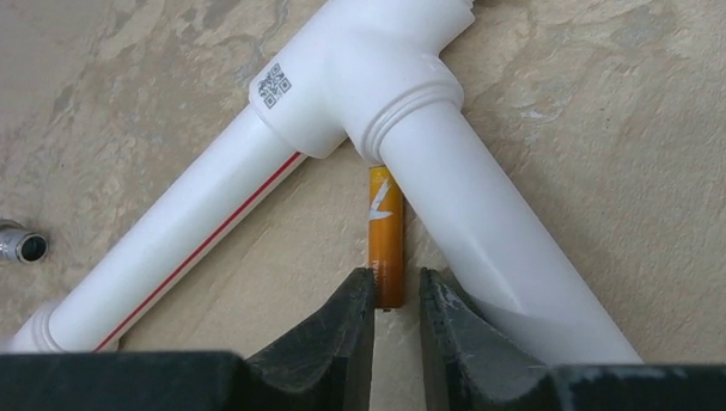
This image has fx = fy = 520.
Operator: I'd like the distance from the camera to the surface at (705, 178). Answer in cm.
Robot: 11.9 centimeters.
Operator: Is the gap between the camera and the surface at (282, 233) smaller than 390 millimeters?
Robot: Yes.
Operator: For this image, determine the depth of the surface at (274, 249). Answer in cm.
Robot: 18.9 centimeters.
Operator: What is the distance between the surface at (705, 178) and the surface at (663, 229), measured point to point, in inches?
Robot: 0.6 inches.
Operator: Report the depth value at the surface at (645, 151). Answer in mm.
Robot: 128 millimeters.
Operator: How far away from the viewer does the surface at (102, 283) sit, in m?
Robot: 0.192 meters.
